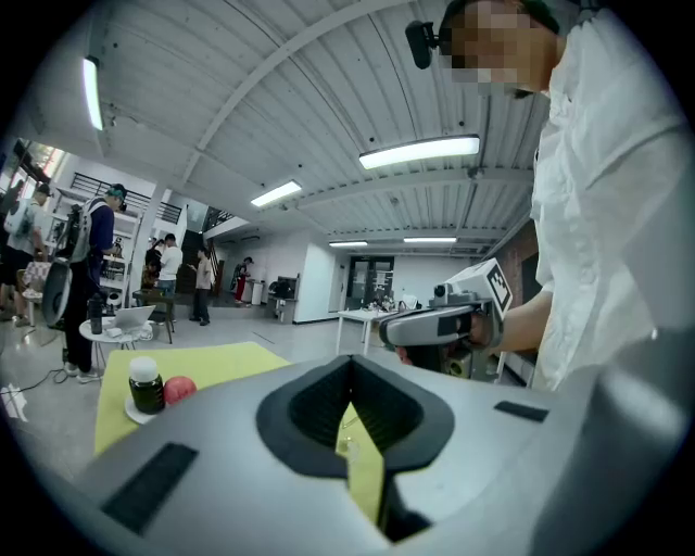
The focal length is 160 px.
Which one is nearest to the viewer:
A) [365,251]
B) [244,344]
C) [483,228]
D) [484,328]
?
[484,328]

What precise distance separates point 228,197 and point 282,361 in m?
3.280

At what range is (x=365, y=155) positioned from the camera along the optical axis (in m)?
1.265

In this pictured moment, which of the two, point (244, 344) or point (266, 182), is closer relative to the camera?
point (244, 344)

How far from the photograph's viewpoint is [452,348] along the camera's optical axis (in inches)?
6.74

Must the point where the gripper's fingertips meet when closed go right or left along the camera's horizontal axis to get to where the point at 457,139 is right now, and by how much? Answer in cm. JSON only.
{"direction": "right", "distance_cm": 83.7}

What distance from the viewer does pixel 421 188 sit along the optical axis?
1960 mm

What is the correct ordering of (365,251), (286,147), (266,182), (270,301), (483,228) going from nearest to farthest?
1. (286,147)
2. (266,182)
3. (483,228)
4. (270,301)
5. (365,251)

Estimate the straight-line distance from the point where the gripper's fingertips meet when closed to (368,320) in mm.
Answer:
2074

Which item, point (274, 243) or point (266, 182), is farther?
point (274, 243)

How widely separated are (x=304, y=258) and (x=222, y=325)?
7.179 ft

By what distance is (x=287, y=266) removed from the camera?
149.58 inches

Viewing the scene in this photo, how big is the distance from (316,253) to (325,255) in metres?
0.283

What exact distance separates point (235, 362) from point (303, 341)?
243.2 cm

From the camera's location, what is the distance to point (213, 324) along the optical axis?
7.992 ft

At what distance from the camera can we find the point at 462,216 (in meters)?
2.296

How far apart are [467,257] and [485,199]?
2165 mm

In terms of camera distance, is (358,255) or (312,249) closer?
(312,249)

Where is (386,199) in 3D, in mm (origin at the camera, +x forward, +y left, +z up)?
(2360, -595, 1202)

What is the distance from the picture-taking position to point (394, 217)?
2906 millimetres

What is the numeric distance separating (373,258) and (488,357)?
13.850 ft

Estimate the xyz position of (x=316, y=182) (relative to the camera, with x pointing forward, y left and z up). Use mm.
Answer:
(2138, 446, 1348)

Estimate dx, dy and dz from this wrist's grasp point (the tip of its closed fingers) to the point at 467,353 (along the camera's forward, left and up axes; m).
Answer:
(0.052, -0.138, -0.040)

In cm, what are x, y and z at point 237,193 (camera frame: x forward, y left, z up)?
(239.4, 195.5, 147.1)

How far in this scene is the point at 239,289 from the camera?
376.4 cm

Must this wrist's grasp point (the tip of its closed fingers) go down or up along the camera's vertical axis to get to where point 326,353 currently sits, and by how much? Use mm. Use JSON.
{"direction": "down", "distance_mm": 1145}

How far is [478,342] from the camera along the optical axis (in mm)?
160
